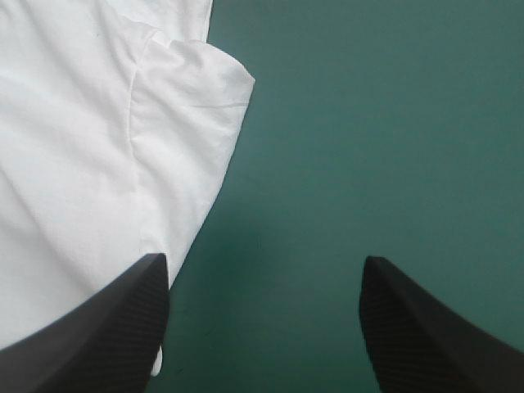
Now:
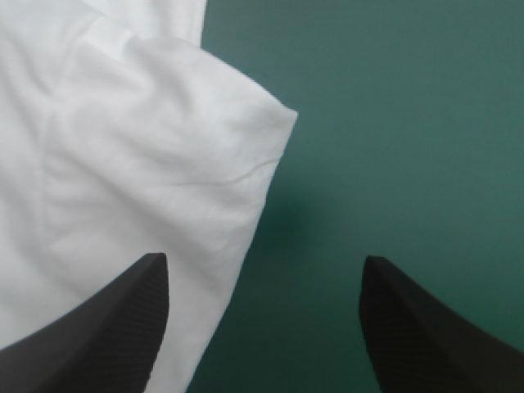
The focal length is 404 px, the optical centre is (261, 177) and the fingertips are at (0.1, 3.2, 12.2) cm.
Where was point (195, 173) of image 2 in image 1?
[204, 100]
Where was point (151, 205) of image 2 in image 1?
[183, 116]
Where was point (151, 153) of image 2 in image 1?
[183, 87]
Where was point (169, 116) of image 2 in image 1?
[191, 70]
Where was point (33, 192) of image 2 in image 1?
[126, 110]
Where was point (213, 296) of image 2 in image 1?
[212, 176]
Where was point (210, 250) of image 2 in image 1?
[211, 145]
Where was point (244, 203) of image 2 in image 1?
[229, 123]
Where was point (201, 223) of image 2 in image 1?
[207, 128]
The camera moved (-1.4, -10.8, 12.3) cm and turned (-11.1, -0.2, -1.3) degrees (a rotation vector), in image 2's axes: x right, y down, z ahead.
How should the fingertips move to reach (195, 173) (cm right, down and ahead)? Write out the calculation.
Same point in image 1: (204, 100)
Lens distortion: small
Without the rotation = (204, 100) rotated by (11.1, 0.2, 1.3) degrees = (205, 13)
Parallax in y = 13 - 173 = -160 px
Pixels from centre = 13 - 177 = -164 px
Depth = (focal length * move down - pixels from centre * move ahead) / parallax = (404 * (-10.8) - (-164) * 12.3) / (-160) = (-4363.2 - (-2017.2)) / (-160) = -2346 / (-160) = 14.7 cm
Right of the camera = (x - centre x) * depth / focal length = (195 - 261) * 14.7 / 404 = -2.4 cm
Down from the camera = (y - centre y) * depth / focal length = (173 - 177) * 14.7 / 404 = -0.1 cm
Offset = (right, down, depth) - fingertips = (-2.4, -0.1, 14.7) - (0.1, 3.2, 12.2) = (-2.5, -3.3, 2.5) cm
Between the fingers? no
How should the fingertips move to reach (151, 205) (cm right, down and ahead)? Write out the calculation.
Same point in image 1: (183, 116)
Lens distortion: small
Without the rotation = (183, 116) rotated by (11.1, 0.2, 1.3) degrees = (183, 31)
Parallax in y = 31 - 205 = -174 px
Pixels from centre = 31 - 177 = -146 px
Depth = (focal length * move down - pixels from centre * move ahead) / parallax = (404 * (-10.8) - (-146) * 12.3) / (-174) = (-4363.2 - (-1795.8)) / (-174) = -2567.4 / (-174) = 14.8 cm
Right of the camera = (x - centre x) * depth / focal length = (151 - 261) * 14.8 / 404 = -4.0 cm
Down from the camera = (y - centre y) * depth / focal length = (205 - 177) * 14.8 / 404 = 1.0 cm
Offset = (right, down, depth) - fingertips = (-4.0, 1.0, 14.8) - (0.1, 3.2, 12.2) = (-4.1, -2.2, 2.6) cm
Between the fingers? no
